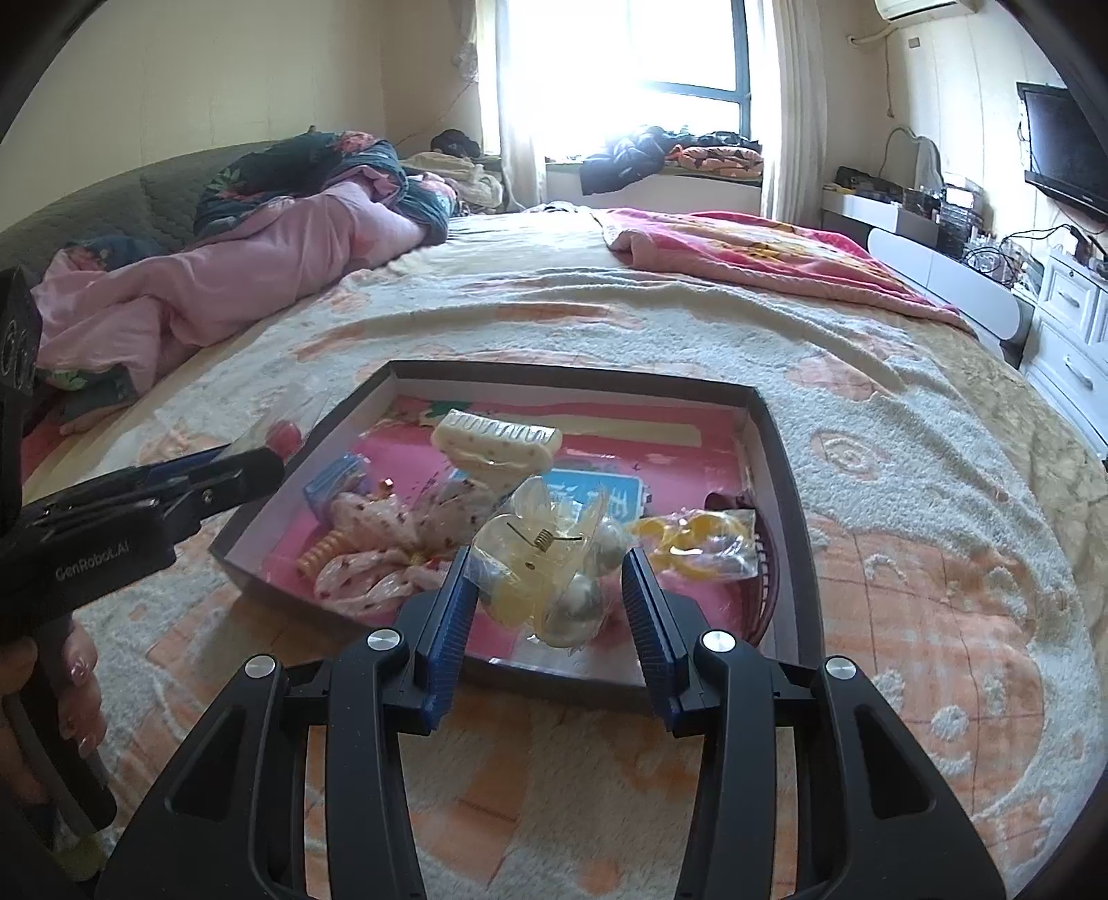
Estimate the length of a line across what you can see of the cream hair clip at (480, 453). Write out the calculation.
Actual span: about 7.3 cm
Edges: (433, 445), (552, 467)
Span in pixels = sqrt((552 - 433)^2 + (467 - 445)^2) = 121 px
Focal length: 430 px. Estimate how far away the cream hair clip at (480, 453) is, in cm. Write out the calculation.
Distance from the camera = focal length * actual span / span in pixels = 430 * 7.3 / 121 = 25.9 cm
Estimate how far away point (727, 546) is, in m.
0.17
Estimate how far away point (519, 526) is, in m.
0.12
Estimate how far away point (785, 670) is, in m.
0.07
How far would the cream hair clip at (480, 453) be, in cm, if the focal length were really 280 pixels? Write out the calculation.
Distance from the camera = focal length * actual span / span in pixels = 280 * 7.3 / 121 = 16.9 cm
